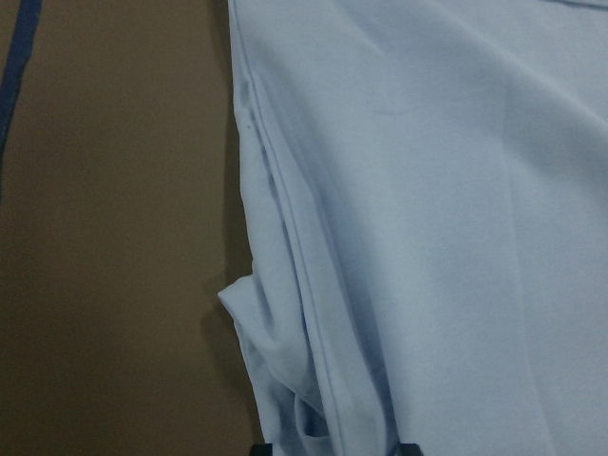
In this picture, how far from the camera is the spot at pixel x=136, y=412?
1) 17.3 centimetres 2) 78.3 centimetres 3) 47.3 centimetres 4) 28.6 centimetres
1

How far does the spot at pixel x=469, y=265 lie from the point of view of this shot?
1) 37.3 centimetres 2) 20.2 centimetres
2

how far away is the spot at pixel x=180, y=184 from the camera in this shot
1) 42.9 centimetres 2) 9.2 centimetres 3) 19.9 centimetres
3

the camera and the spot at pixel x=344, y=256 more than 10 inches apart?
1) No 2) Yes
1

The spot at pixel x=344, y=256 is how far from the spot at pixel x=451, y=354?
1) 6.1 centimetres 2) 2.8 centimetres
1

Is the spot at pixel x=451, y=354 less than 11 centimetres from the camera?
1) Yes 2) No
2

